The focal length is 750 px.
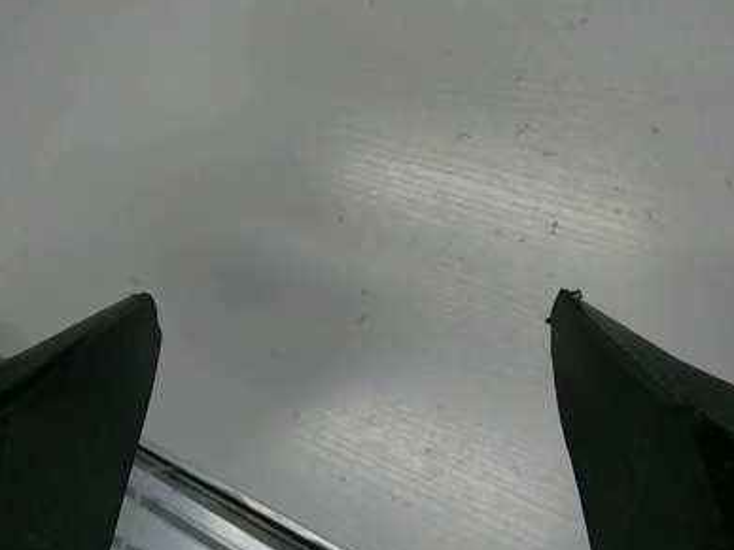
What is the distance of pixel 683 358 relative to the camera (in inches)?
12.17

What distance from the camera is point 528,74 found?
0.357 metres

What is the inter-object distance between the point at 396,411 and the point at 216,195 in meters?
0.169

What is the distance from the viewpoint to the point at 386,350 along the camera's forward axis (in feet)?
1.228

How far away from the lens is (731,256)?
0.305 m

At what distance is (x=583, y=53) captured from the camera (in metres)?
0.345

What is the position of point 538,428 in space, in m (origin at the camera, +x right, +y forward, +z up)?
(0.076, 0.334, -0.067)

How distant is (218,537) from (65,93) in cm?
32.0

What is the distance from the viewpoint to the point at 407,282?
37.4 cm

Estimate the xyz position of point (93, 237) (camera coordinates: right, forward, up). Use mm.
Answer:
(-177, 483, 25)

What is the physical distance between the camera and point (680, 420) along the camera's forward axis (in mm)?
87

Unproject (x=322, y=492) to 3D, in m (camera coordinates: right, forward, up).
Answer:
(-0.022, 0.381, -0.108)

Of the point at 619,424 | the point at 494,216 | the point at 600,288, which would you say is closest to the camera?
the point at 619,424

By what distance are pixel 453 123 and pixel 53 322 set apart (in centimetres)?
29.4

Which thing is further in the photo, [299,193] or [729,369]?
[299,193]

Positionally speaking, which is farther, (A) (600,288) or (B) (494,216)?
(B) (494,216)

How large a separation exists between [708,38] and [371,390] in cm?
22.7

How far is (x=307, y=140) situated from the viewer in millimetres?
414

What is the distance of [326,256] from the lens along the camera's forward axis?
15.68 inches

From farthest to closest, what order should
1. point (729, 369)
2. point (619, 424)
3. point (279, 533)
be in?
point (279, 533), point (729, 369), point (619, 424)

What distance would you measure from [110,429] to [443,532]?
0.252 m

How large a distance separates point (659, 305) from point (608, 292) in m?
0.022

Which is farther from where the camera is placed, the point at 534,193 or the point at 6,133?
the point at 6,133
